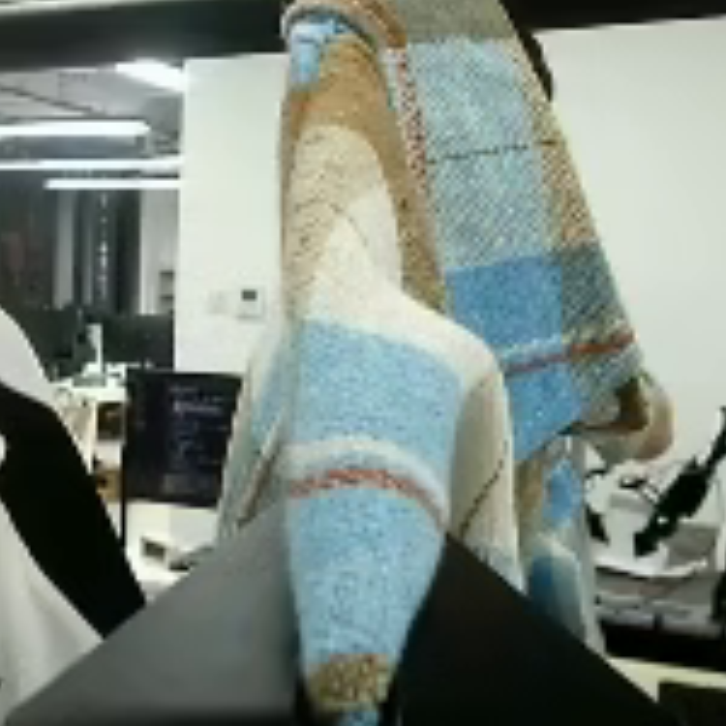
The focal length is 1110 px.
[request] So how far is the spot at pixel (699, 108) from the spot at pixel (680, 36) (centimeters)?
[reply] 23.7 centimeters
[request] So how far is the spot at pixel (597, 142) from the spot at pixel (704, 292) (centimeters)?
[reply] 56.5 centimeters
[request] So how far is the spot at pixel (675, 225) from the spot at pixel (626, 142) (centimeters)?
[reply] 29.6 centimeters
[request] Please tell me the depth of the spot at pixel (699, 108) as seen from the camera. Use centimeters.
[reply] 334.7 centimeters
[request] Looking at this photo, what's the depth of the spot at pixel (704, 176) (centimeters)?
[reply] 331.8 centimeters
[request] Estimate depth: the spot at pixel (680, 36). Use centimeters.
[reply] 339.7 centimeters
